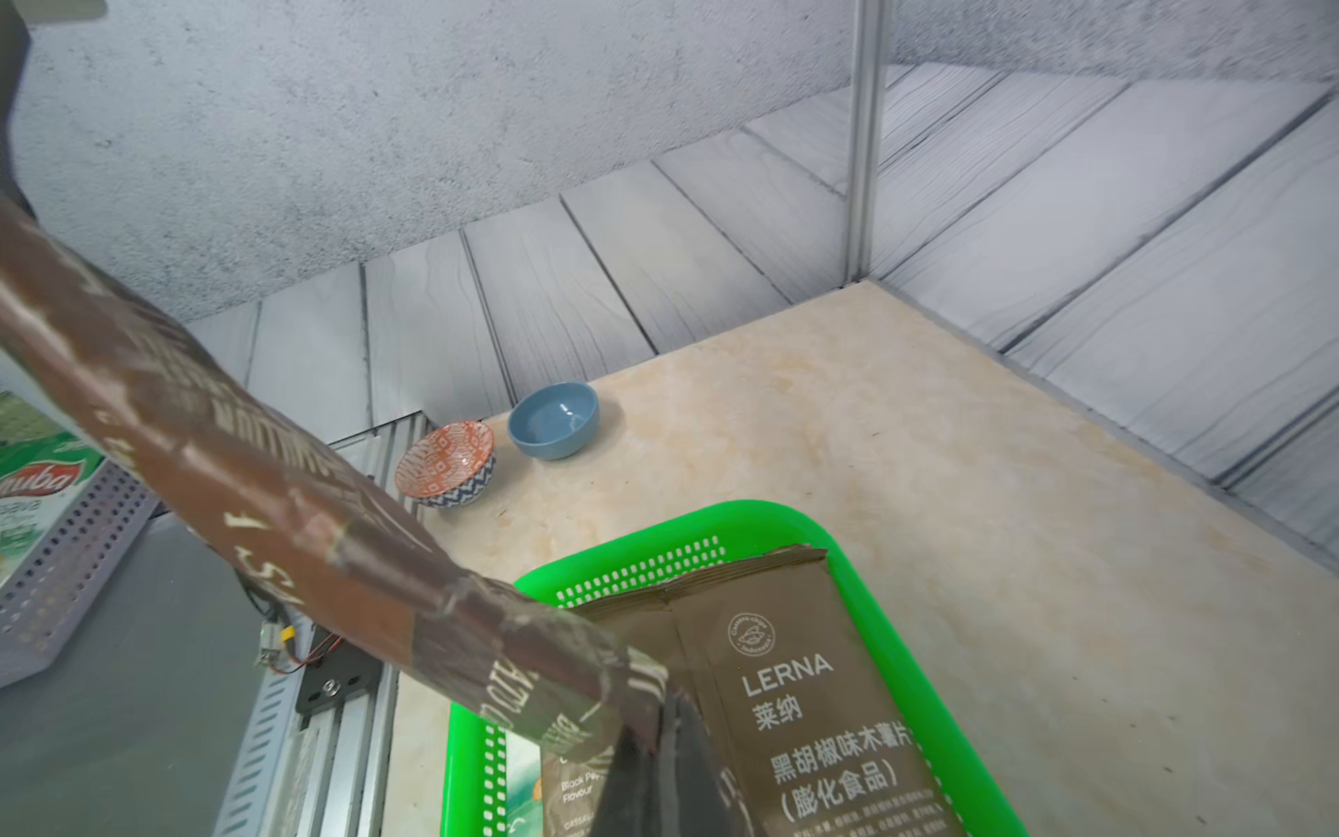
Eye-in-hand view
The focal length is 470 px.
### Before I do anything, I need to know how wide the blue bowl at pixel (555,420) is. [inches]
4.3 in or so.

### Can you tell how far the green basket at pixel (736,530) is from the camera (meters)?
Approximately 0.351 m.

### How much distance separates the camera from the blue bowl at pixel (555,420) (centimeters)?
Roughly 59.3 cm.

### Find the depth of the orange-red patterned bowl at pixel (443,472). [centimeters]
The depth is 52.1 cm.

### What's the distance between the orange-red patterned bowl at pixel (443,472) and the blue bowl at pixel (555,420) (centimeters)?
Roughly 14.2 cm.

